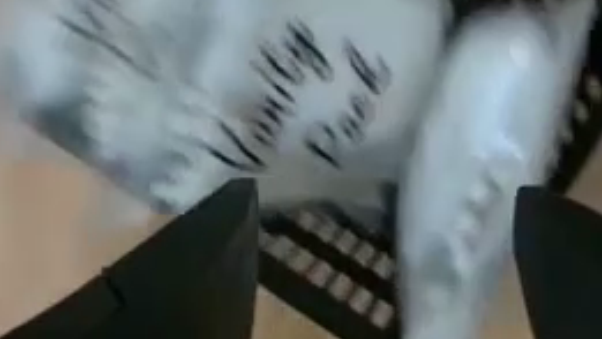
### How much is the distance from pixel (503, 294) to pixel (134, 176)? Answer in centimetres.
12.7 centimetres

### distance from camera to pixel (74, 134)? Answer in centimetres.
19.5 centimetres

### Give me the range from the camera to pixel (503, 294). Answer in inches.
9.7 inches

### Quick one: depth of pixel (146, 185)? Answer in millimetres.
194 millimetres

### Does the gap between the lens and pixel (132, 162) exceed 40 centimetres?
no

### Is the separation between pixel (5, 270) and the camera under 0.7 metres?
yes

